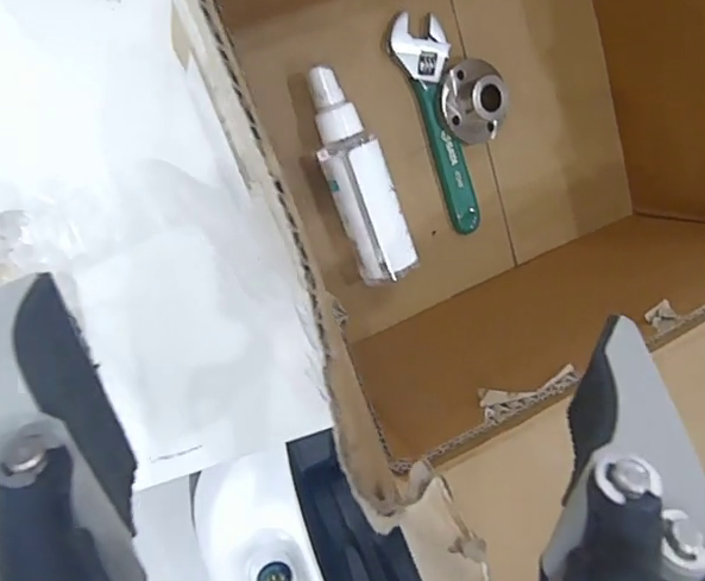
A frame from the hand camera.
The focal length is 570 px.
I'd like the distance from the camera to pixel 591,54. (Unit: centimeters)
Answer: The picture puts pixel 591,54 at a depth of 44 centimetres.
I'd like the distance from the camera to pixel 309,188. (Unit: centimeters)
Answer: The picture puts pixel 309,188 at a depth of 39 centimetres.
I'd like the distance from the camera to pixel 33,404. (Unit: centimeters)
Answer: The picture puts pixel 33,404 at a depth of 9 centimetres.
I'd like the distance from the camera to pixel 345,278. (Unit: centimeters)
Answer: The picture puts pixel 345,278 at a depth of 41 centimetres.
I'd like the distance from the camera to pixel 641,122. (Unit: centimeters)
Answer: The picture puts pixel 641,122 at a depth of 43 centimetres.
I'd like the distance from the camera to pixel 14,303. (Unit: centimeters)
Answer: The picture puts pixel 14,303 at a depth of 10 centimetres.
